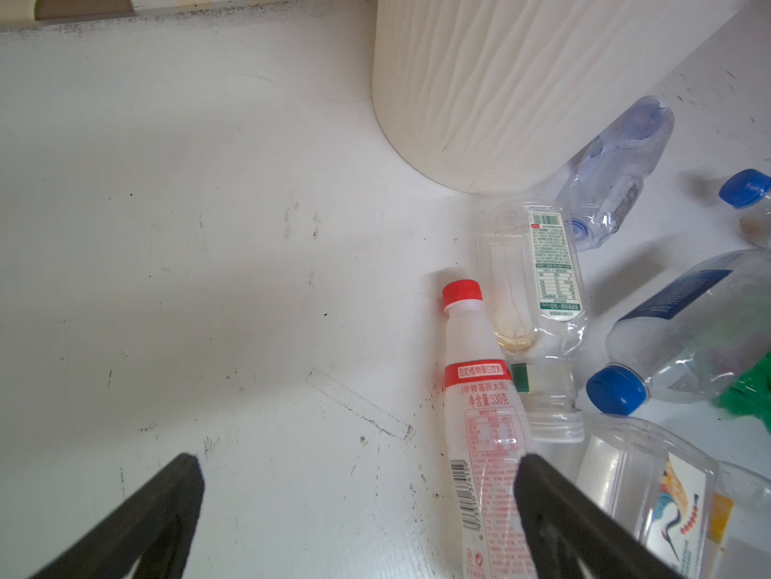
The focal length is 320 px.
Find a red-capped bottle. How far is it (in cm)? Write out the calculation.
Position in the image: (487, 433)
Opposite edges: (445, 431), (528, 427)
Span in pixels = √((528 - 445)² + (431 - 427)²) = 83 px
Actual span ≈ 5.0 cm
Depth = focal length × actual span / span in pixels = 320 × 5.0 / 83 = 19.3 cm
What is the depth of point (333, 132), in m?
0.31
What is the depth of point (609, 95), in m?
0.20
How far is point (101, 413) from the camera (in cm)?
22.3
